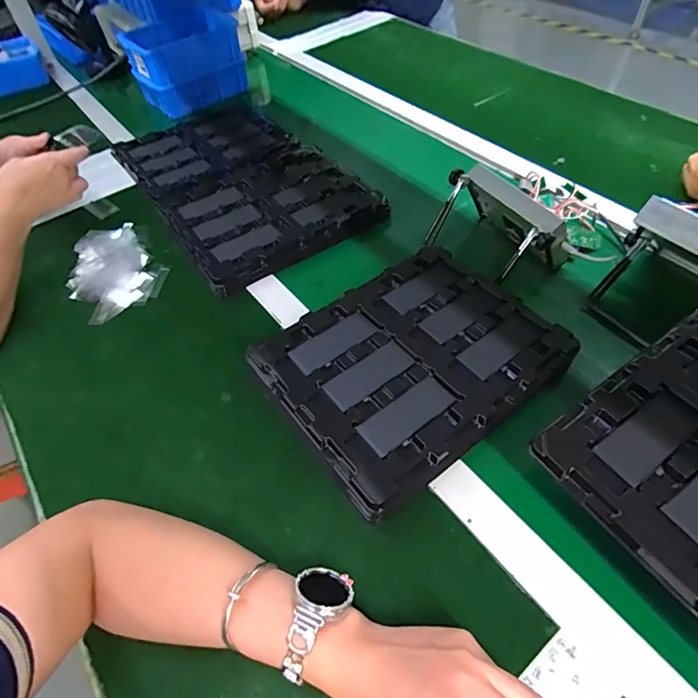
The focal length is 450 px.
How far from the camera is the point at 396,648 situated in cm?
29.6

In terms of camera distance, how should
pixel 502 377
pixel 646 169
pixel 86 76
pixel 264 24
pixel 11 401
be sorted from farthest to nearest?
1. pixel 264 24
2. pixel 86 76
3. pixel 646 169
4. pixel 11 401
5. pixel 502 377

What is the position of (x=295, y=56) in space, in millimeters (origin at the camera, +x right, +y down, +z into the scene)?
(-128, -703, 1085)

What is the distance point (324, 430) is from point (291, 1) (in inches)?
49.76

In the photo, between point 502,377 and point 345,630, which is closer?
point 345,630

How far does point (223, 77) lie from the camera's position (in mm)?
893

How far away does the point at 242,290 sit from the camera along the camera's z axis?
1.905 ft

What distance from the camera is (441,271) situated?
538 mm

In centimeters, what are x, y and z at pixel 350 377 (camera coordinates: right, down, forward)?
(0.1, 2.8, 45.3)

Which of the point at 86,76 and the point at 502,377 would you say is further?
the point at 86,76

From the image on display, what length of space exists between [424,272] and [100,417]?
394mm

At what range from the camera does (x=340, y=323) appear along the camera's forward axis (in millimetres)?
499

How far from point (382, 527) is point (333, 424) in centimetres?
10.0

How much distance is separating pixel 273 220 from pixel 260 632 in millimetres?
494

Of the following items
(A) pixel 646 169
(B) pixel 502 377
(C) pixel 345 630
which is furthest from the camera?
(A) pixel 646 169

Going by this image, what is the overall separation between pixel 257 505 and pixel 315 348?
0.539 ft

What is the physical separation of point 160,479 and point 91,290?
1.024 feet

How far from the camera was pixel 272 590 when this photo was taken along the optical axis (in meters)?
0.330

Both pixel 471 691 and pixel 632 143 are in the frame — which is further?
pixel 632 143

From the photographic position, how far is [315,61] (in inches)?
42.14

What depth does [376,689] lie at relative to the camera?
10.91 inches

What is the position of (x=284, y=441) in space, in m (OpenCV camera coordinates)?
(-0.065, 0.093, 0.454)

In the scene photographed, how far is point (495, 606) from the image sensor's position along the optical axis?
354mm
